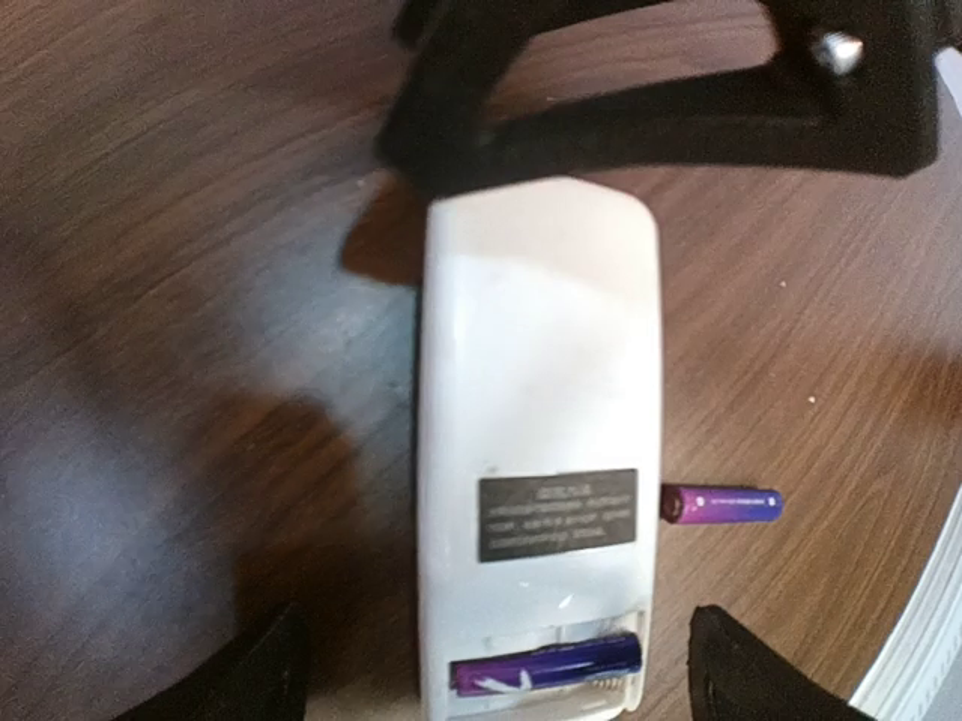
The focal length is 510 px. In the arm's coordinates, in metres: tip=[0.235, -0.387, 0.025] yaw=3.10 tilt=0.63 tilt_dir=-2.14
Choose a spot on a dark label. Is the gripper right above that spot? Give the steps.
Dark label: at (573, 511)
Where the gripper would land: (497, 635)
Gap right in the picture ~ 0.016 m
Gap up in the picture ~ 0.026 m
Picture right, in the arm's axes = (cos(yaw), sin(yaw)) = (cos(3.10), sin(3.10)) = (-0.999, 0.042)
Picture up, in the arm's axes = (-sin(yaw), cos(yaw)) = (-0.042, -0.999)
Move = gap right * picture right + gap up * picture up = 0.016 * (-0.999, 0.042) + 0.026 * (-0.042, -0.999) = (-0.017, -0.025) m
Goal = tip + move = (0.235, -0.387) + (-0.017, -0.025) = (0.218, -0.412) m
Length of the move = sqrt((-0.017)**2 + (-0.025)**2) = 0.030 m
Lined up (within 0.02 m)? 0.030 >= 0.02, so no
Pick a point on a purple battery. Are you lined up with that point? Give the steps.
Purple battery: at (612, 657)
Where the gripper would land: (497, 635)
Gap right in the picture ~ 0.026 m
Gap up in the picture ~ -0.009 m
Picture right, in the arm's axes = (cos(yaw), sin(yaw)) = (cos(3.10), sin(3.10)) = (-0.999, 0.042)
Picture up, in the arm's axes = (-sin(yaw), cos(yaw)) = (-0.042, -0.999)
Move = gap right * picture right + gap up * picture up = 0.026 * (-0.999, 0.042) + (-0.009) * (-0.042, -0.999) = (-0.026, 0.010) m
Goal = tip + move = (0.235, -0.387) + (-0.026, 0.010) = (0.209, -0.377) m
Length of the move = sqrt((-0.026)**2 + 0.010**2) = 0.028 m
Lined up (within 0.02 m)? 0.028 >= 0.02, so no
